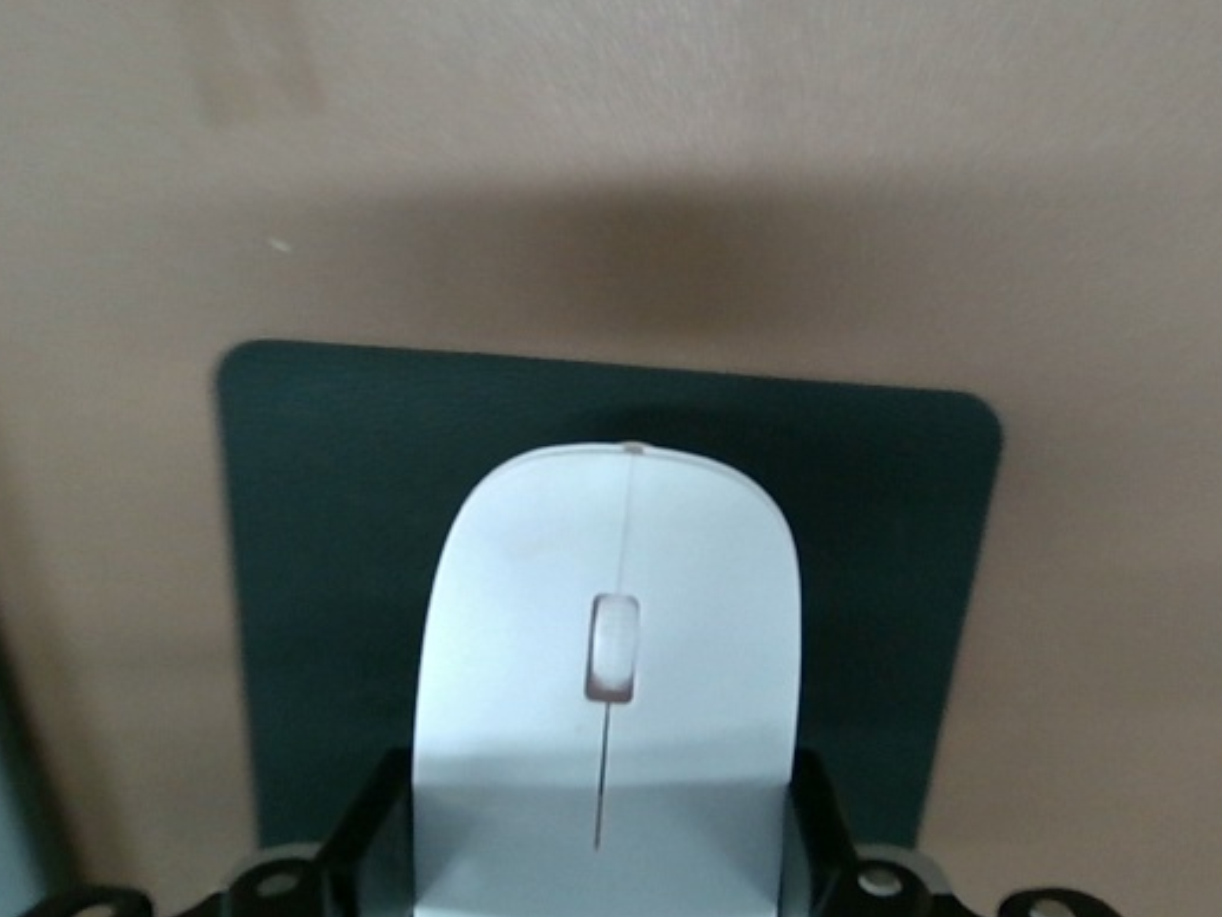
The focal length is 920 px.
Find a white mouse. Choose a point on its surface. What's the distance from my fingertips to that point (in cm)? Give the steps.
Where the fingertips would meet: pixel (599, 793), depth ≈ 16.4 cm
White mouse: pixel (606, 719), depth ≈ 13.8 cm
Forward = object depth − fingertip depth = 13.8 − 16.4 = -2.6 cm
Right of the fingertips ≈ 0.3 cm
Down from the fingertips ≈ -2.1 cm
Total distance = √(forward² + right² + down²) = √((-2.6)² + 0.3² + (-2.1)²) = 3.4 cm
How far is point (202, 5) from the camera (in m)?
0.163
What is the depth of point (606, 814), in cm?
13.9
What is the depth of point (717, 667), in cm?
13.9
